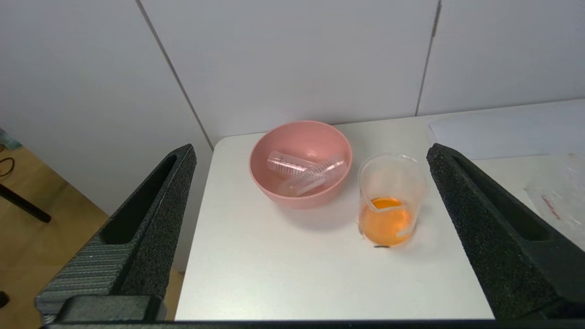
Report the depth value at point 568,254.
about 0.068 m
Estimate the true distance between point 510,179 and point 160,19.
about 0.554 m
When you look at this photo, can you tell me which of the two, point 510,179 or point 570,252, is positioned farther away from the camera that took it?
point 510,179
